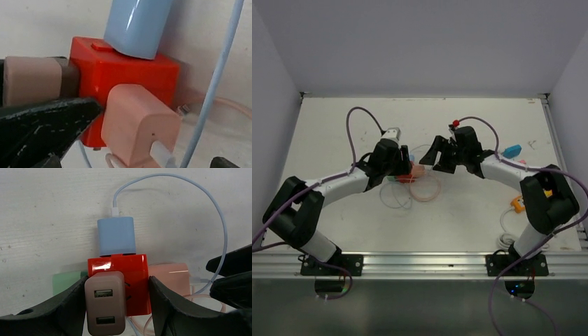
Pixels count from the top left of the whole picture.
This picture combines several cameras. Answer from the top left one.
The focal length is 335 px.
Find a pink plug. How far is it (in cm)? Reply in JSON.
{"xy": [139, 129], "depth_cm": 17.2}
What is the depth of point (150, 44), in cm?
20.9
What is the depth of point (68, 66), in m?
0.217
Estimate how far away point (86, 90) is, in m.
0.210
